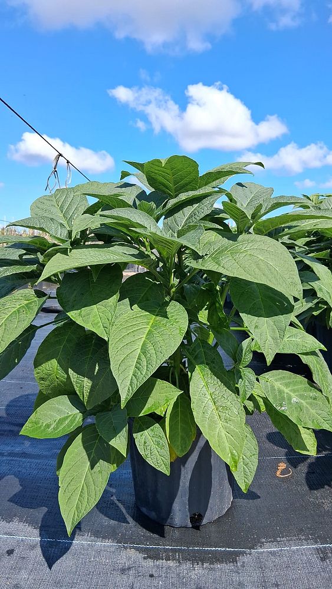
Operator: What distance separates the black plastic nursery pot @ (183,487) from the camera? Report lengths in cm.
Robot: approximately 139.0 cm
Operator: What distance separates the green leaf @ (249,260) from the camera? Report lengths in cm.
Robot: approximately 100.4 cm
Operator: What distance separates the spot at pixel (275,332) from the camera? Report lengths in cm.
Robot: approximately 106.0 cm
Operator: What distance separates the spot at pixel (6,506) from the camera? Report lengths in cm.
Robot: approximately 152.3 cm
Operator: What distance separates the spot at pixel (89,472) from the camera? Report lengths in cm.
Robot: approximately 117.5 cm
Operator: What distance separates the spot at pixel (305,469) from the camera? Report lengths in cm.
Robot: approximately 171.8 cm
